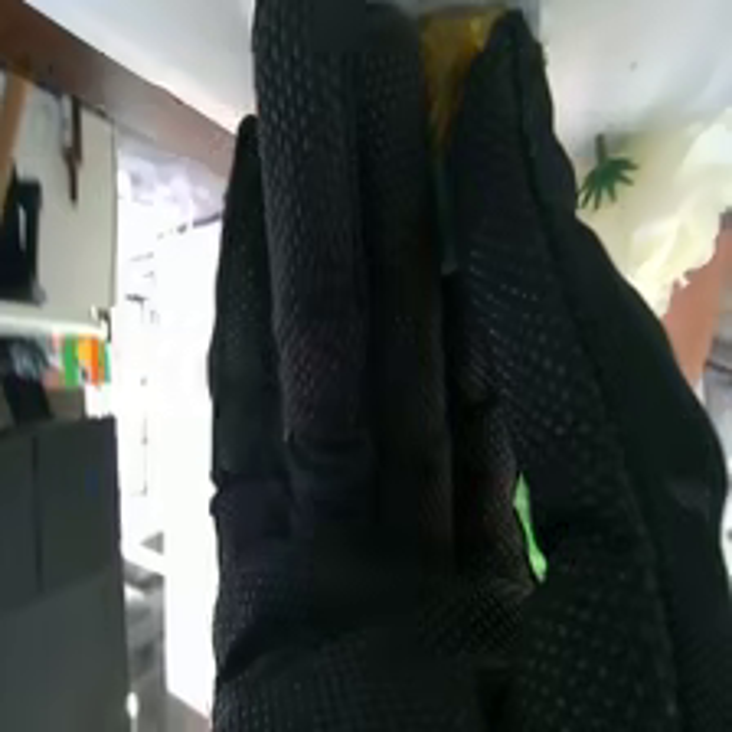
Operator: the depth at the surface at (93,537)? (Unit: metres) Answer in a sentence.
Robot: The estimated depth of the surface at (93,537) from the camera is 0.648 metres.
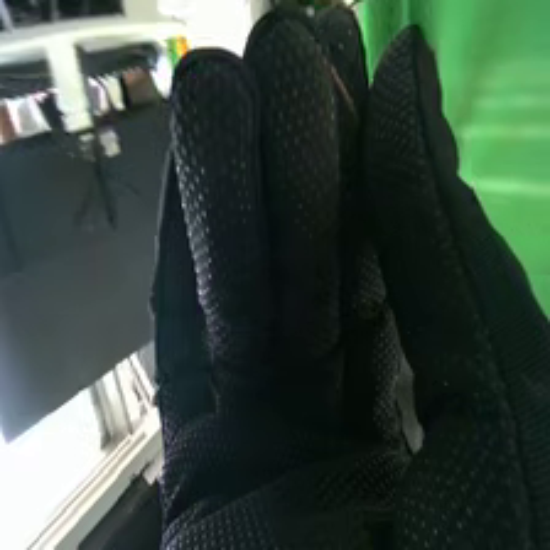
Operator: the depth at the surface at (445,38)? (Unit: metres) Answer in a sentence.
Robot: The estimated depth of the surface at (445,38) from the camera is 1.210 metres.
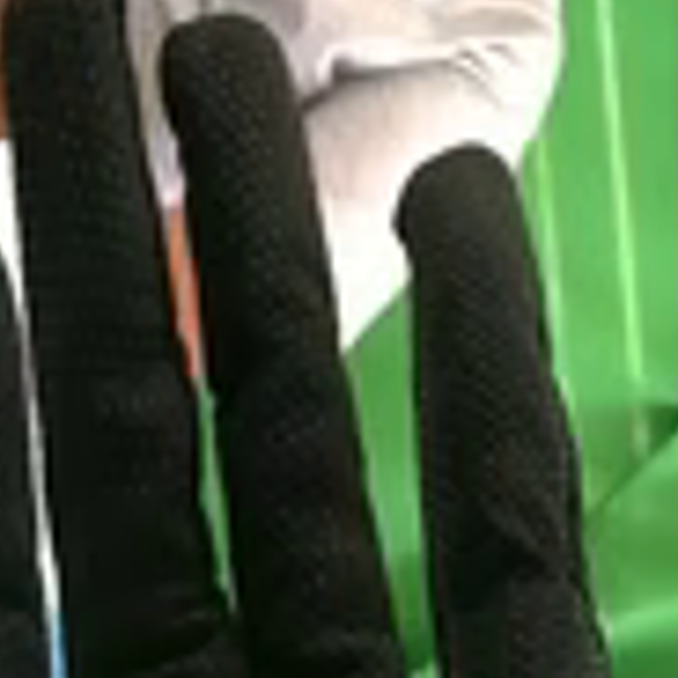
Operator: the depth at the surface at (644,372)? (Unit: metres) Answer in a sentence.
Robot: The estimated depth of the surface at (644,372) from the camera is 1.540 metres.
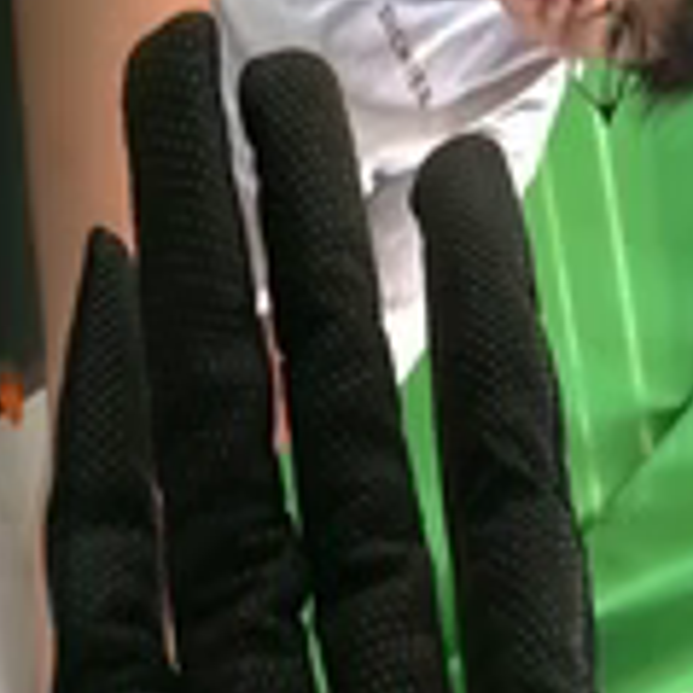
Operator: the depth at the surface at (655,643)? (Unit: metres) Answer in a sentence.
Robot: The estimated depth of the surface at (655,643) from the camera is 1.539 metres.
